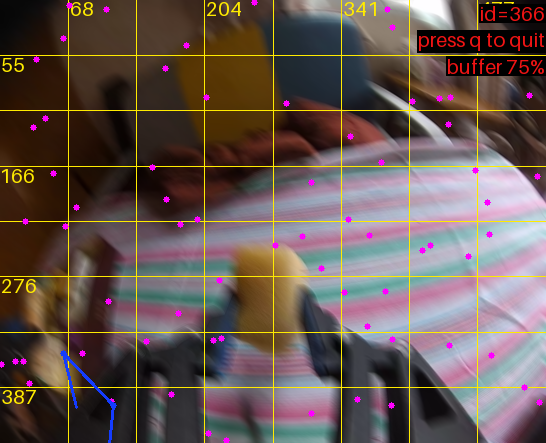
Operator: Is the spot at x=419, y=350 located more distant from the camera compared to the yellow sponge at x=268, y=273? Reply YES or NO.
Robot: YES
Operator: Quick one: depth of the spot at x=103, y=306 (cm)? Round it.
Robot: roughly 23 cm
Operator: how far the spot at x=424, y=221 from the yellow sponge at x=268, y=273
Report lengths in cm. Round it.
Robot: roughly 23 cm
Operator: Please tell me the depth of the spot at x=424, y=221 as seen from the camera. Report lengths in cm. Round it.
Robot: roughly 21 cm
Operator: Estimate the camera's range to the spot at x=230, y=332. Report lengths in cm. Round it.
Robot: roughly 9 cm
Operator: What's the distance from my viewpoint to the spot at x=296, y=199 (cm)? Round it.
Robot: roughly 29 cm
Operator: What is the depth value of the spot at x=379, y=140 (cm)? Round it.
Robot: roughly 43 cm
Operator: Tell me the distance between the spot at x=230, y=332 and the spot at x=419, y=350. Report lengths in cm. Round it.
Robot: roughly 17 cm
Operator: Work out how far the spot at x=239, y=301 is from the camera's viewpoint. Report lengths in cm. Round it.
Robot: roughly 10 cm
